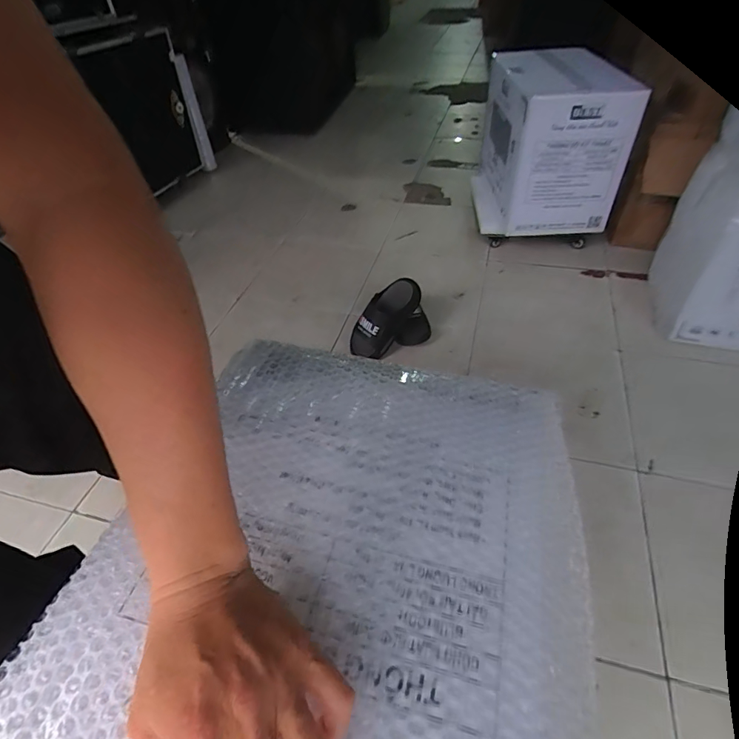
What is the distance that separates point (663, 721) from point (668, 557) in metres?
0.274

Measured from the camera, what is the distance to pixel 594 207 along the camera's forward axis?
141.8 cm

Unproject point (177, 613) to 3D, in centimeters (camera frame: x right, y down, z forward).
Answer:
(-10.4, 13.2, 24.3)

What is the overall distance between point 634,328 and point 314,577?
129.8 cm

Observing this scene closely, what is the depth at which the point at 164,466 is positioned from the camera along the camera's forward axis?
9.80 inches

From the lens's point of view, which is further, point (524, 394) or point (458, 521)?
point (524, 394)

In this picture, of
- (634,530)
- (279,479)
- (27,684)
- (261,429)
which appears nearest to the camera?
(27,684)

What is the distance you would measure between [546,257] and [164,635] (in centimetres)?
165.5

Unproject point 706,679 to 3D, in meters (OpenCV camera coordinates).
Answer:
(0.549, 0.505, 0.732)

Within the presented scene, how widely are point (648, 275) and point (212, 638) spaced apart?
5.337 ft

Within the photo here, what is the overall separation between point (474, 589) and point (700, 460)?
969 mm

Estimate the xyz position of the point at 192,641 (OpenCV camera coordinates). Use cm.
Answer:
(-9.2, 14.0, 23.2)

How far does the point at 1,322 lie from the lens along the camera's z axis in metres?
0.397

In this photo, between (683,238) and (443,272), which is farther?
(443,272)

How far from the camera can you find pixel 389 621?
0.979 ft

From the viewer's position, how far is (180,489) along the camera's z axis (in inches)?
9.89

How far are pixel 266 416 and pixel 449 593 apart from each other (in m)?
0.218

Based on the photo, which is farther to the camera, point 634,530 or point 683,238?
point 683,238

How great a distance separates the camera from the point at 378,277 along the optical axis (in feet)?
5.754

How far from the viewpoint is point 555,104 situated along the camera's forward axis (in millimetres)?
1201

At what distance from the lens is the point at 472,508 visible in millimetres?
360

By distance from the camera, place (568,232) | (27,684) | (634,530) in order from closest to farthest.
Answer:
(27,684)
(634,530)
(568,232)

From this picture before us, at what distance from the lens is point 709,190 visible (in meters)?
1.137
